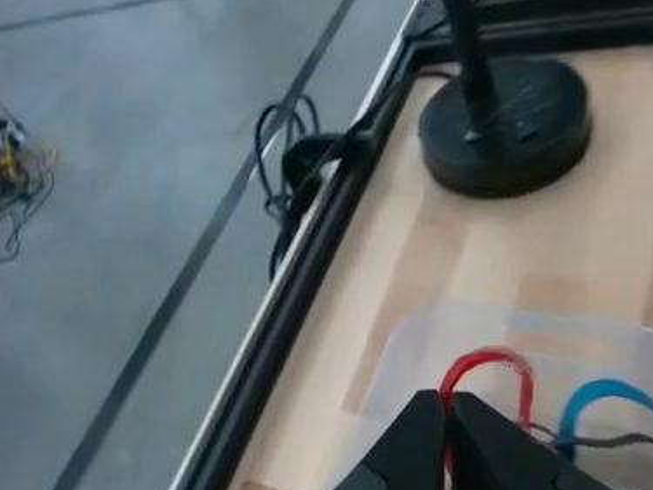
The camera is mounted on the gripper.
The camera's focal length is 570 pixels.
In the picture, would the black round-based stand @ (497,161) be moved right or left to get to the black strip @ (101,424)? Answer: left
If the black strip is your reference, is the black round-based stand @ (497,161) up or down in this image? Answer: up
Is a finger opening of 29 centimetres too small for the black round-based stand @ (497,161)? Answer: no
Suppose the black strip doesn't move. Would the black round-based stand @ (497,161) have to travel farther from the camera or closer to the camera to reach it? Answer: farther
